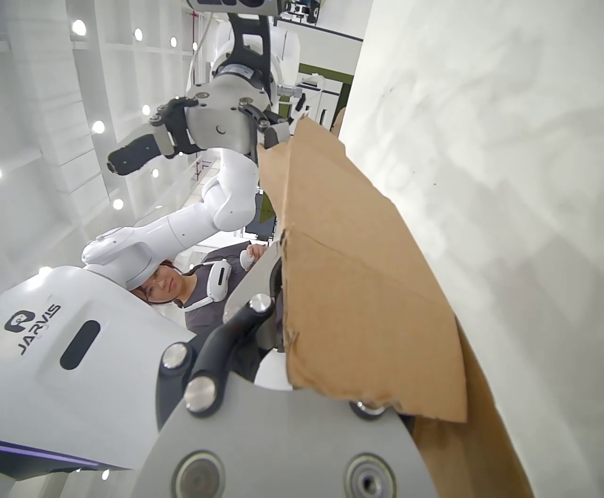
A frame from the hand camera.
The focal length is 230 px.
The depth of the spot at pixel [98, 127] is 4.032 metres.
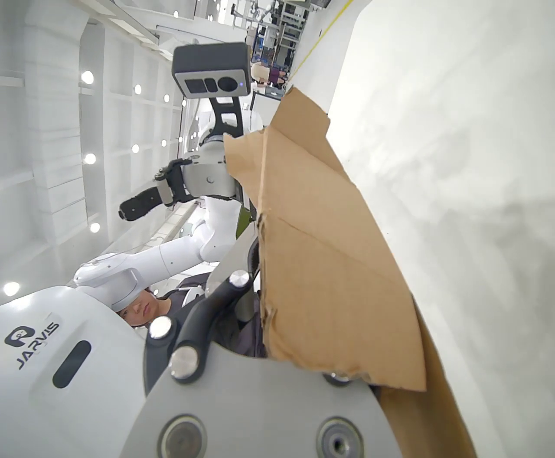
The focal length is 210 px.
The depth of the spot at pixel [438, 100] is 0.224 metres.
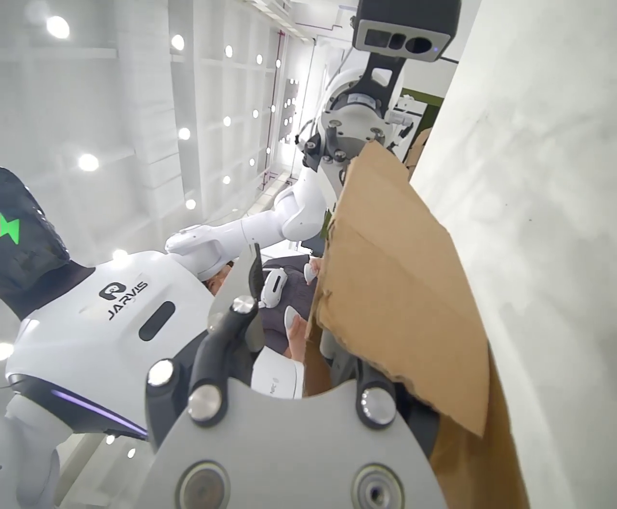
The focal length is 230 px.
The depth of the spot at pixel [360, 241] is 0.095 metres.
